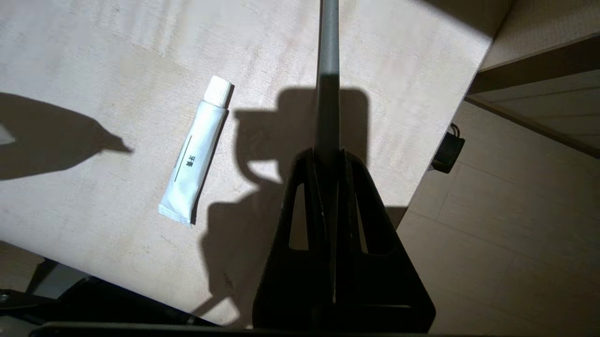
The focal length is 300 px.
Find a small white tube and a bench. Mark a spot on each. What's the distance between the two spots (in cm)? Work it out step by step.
Small white tube: pixel (196, 154), depth ≈ 13.9 cm
Bench: pixel (93, 47), depth ≈ 14.1 cm
Gap in the image plane ≈ 7.0 cm
Depth gap = 14.1 - 13.9 = 0.2 cm
Total distance = √(gap in the image plane² + depth gap²) = √(7.0² + 0.2²) = 7.0 cm
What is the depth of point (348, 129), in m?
0.153
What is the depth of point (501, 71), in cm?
14.3
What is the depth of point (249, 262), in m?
0.159
